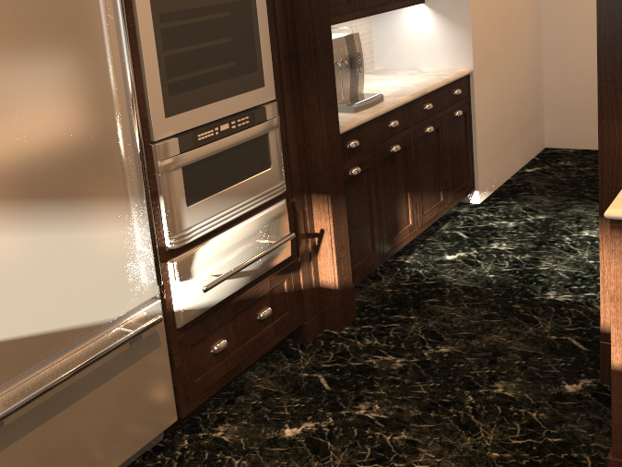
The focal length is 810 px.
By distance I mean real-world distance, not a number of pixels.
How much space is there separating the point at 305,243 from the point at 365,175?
614 millimetres

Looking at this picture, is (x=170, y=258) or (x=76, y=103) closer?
(x=76, y=103)

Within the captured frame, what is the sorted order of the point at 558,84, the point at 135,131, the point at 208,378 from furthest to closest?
the point at 558,84 → the point at 208,378 → the point at 135,131

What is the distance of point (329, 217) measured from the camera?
3684mm

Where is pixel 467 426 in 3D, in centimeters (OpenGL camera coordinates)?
(56, -69, -306)

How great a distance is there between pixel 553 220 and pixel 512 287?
1.05 metres

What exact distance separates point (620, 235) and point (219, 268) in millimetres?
1445

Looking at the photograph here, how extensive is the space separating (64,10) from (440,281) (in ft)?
8.41

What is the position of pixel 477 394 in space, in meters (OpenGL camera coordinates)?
(0.64, -0.61, -3.25)

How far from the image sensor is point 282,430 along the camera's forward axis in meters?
3.13

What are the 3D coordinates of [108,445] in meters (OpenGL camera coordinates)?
(-0.67, -0.69, -2.75)

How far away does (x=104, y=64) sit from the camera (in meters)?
2.53

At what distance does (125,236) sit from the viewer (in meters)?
2.71

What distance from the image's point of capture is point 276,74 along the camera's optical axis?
337cm

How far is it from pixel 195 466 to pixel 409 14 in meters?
3.39

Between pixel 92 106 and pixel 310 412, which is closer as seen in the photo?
pixel 92 106

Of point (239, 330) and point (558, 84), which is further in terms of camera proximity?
point (558, 84)

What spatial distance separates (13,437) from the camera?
7.91 feet

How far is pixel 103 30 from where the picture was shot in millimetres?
2511

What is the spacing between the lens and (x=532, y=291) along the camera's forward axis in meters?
4.10

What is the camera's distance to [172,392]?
3.01 metres

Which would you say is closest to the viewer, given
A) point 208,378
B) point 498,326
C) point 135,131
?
point 135,131

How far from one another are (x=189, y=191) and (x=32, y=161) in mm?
698
